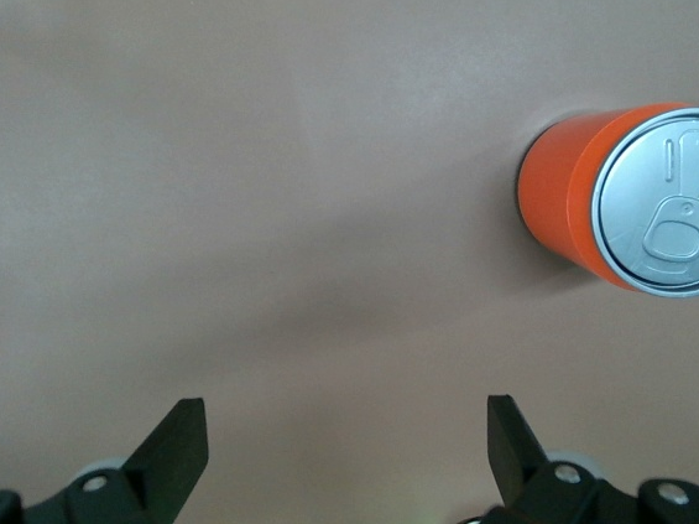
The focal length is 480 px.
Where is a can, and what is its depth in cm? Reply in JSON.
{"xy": [652, 195], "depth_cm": 41.2}
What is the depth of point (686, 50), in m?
0.58
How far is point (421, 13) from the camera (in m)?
0.57
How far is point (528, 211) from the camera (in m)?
0.57
